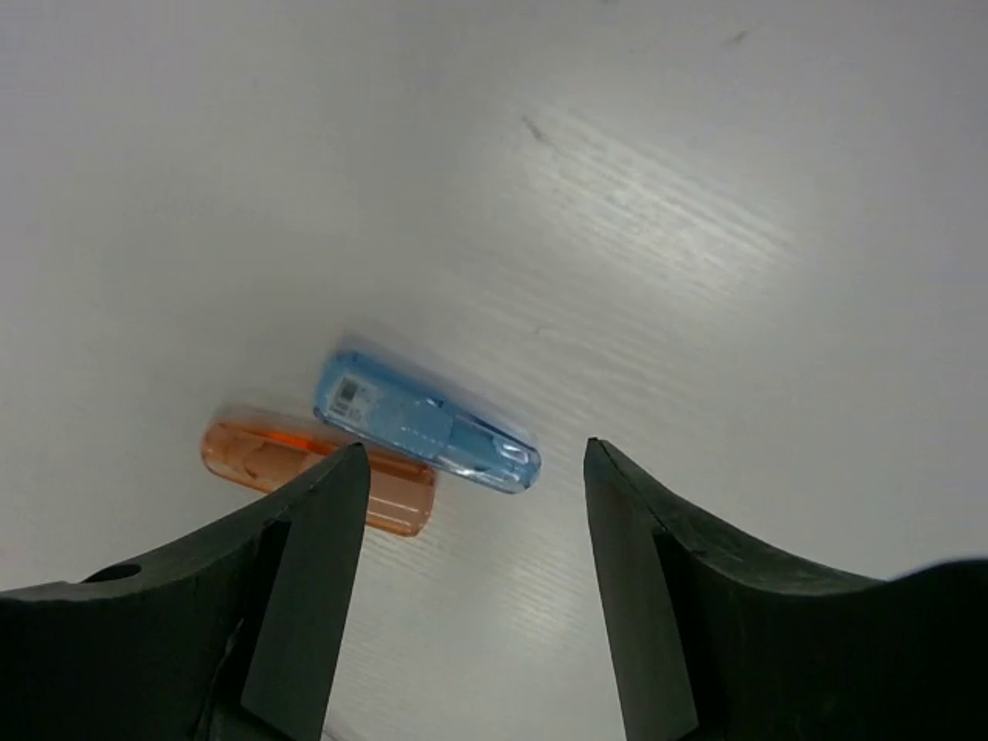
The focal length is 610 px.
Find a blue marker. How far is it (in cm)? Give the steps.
Pixel: (365, 397)
Edges: (321, 379), (539, 467)
Span in pixels = √((539 - 321)² + (467 - 379)²) = 235 px
True span ≈ 8.6 cm
Depth = focal length × true span / span in pixels = 610 × 8.6 / 235 = 22.3 cm
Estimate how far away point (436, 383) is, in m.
0.229
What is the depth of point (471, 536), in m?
0.242
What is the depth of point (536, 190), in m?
0.218
